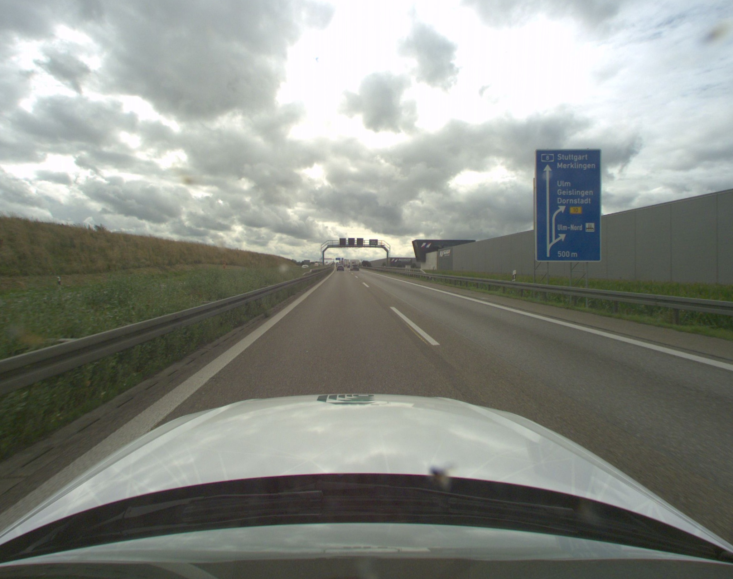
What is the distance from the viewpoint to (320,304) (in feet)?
46.0

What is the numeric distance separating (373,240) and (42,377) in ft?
233

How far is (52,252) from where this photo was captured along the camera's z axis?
90.9 feet

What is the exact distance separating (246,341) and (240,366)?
181cm

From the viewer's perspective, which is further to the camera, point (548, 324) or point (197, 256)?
point (197, 256)

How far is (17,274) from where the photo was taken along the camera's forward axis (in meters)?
22.2

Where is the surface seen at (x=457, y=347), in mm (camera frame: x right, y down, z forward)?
(1620, 1033, 6583)

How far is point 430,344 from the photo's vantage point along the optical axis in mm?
6930

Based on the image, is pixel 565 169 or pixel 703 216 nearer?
pixel 565 169

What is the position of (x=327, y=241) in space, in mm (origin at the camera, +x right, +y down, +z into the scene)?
(-8509, -10162, 72754)

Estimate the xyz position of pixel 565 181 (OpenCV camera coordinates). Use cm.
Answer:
(1023, -558, 1843)

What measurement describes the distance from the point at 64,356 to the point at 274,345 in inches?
142

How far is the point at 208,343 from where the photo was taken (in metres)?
6.88

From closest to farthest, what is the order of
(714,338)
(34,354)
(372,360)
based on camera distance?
(34,354) → (372,360) → (714,338)

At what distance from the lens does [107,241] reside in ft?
124

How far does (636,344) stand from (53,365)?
8894 mm

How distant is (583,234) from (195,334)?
19262 millimetres

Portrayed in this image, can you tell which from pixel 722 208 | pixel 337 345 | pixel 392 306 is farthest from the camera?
pixel 722 208

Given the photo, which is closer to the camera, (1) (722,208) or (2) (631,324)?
(2) (631,324)

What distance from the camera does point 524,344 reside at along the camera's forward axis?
273 inches

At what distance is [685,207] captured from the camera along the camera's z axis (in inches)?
2431

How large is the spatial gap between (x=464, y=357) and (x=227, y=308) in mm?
5484

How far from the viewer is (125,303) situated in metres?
6.29
